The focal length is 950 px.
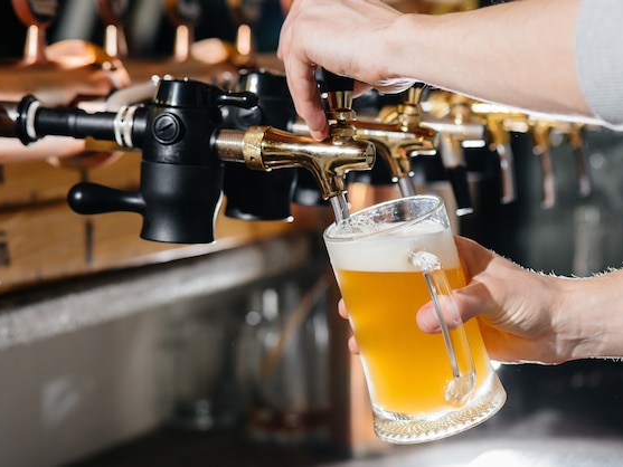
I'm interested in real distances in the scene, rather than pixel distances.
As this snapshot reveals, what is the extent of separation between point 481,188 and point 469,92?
2.07m

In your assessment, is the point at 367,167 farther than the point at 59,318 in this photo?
No

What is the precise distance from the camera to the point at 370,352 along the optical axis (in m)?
0.94

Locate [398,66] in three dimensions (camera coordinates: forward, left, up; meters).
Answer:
(0.87, -0.08, 0.15)

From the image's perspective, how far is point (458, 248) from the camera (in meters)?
1.03

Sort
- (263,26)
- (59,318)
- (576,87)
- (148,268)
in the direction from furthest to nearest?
(263,26) → (148,268) → (59,318) → (576,87)

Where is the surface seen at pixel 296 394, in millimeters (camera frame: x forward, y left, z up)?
(2020, 31, -344)

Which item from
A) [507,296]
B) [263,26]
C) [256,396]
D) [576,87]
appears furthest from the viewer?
[263,26]

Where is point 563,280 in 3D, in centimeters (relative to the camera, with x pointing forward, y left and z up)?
(108, -29, -5)

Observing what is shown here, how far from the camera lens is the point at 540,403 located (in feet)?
6.56

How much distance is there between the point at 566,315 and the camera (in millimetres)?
1070

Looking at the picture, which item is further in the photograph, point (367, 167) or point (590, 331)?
point (590, 331)

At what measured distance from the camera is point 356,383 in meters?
1.85

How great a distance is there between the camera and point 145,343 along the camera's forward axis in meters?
2.10

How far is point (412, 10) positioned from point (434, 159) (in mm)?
559

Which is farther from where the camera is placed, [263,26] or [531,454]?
[263,26]

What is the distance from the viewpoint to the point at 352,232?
892 mm

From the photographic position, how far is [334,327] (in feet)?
6.27

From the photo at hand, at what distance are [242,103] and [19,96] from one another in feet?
1.10

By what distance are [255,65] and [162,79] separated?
69cm

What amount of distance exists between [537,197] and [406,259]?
7.05ft

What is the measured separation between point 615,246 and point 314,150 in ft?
7.17

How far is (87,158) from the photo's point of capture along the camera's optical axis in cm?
123
